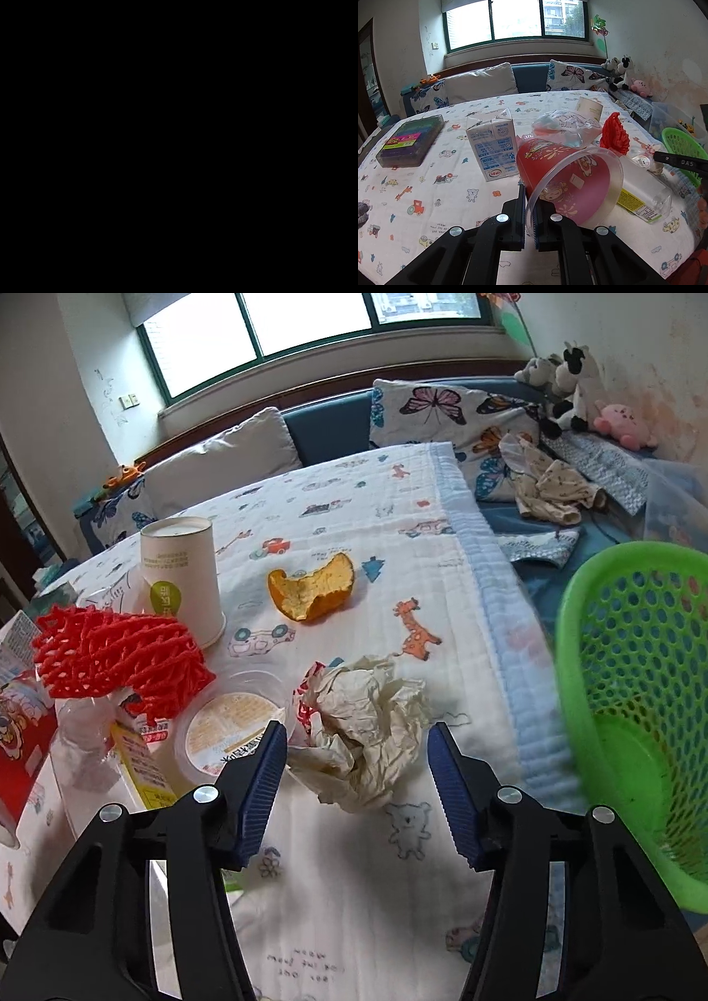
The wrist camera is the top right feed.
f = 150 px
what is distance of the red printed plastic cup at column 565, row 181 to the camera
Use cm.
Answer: 13.9 cm
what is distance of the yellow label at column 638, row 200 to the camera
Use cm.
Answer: 14.6 cm
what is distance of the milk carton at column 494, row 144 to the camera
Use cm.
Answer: 20.1 cm
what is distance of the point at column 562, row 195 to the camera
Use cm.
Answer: 13.4 cm
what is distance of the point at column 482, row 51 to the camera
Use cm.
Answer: 159.4 cm
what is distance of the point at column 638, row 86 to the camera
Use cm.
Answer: 99.0 cm
